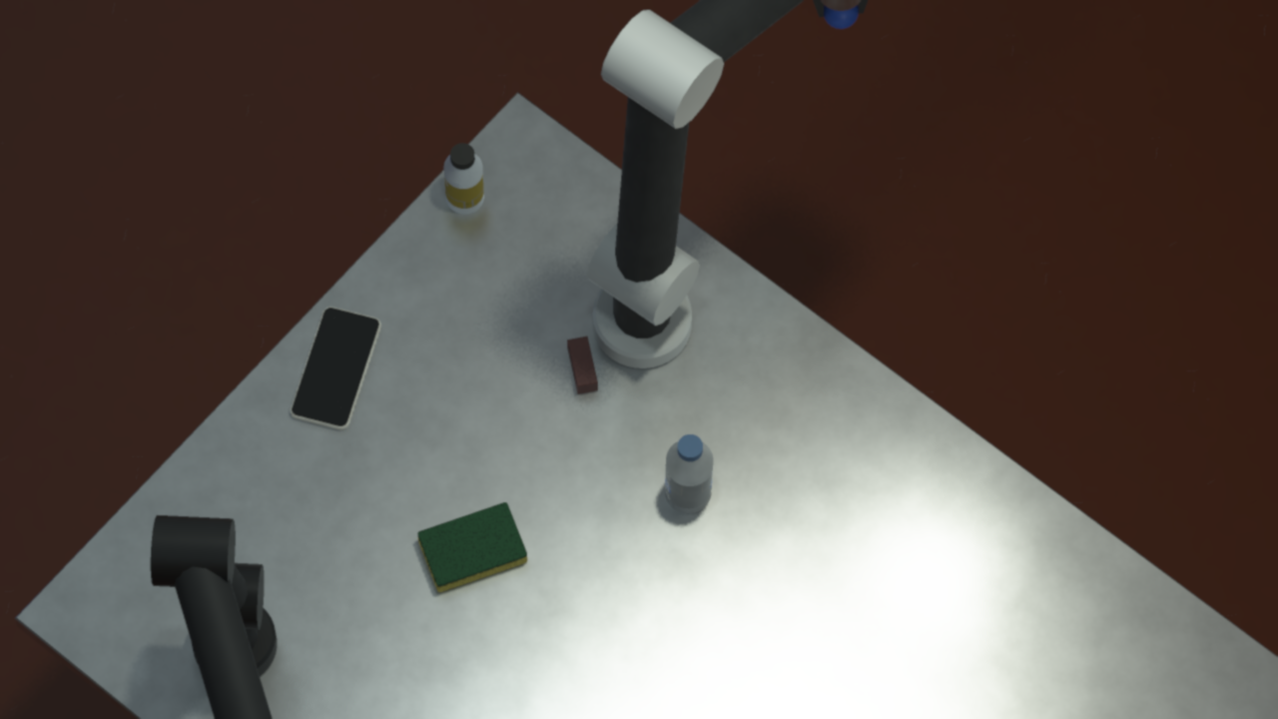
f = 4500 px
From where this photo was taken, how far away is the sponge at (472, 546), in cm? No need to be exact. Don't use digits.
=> Five hundred thirty-six centimetres.
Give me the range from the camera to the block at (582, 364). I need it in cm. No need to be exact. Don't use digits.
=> Five hundred forty-six centimetres.
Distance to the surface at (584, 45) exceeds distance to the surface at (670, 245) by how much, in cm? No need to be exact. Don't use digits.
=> One hundred seventeen centimetres.
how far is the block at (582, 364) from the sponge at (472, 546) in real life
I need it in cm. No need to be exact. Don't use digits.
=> Twenty-seven centimetres.
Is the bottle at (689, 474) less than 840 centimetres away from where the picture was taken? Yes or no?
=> Yes.
